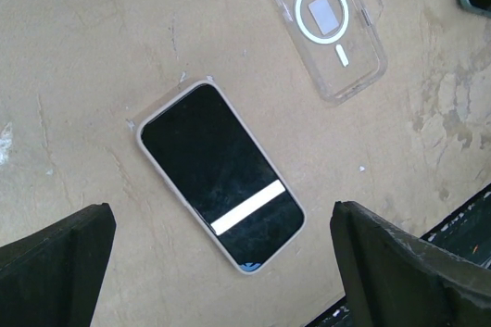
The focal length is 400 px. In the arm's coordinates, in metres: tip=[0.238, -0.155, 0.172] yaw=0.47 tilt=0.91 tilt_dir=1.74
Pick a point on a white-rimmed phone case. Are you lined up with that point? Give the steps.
White-rimmed phone case: pixel (196, 84)
Going straight down, the gripper lands at: (157, 180)
Error right in the image ≈ 0.027 m
Error up in the image ≈ 0.073 m
Image right, in the arm's axes = (cos(yaw), sin(yaw)) = (cos(0.47), sin(0.47)) = (0.892, 0.453)
Image up, in the arm's axes = (-sin(yaw), cos(yaw)) = (-0.453, 0.892)
Move = error right * image right + error up * image up = 0.027 * (0.892, 0.453) + 0.073 * (-0.453, 0.892) = (-0.009, 0.077) m
Target = tip + move = (0.238, -0.155) + (-0.009, 0.077) = (0.229, -0.078) m
Length of the move = sqrt((-0.009)^2 + 0.077^2) = 0.078 m
Lined up (within 0.02 m)? 0.078 >= 0.02, so no
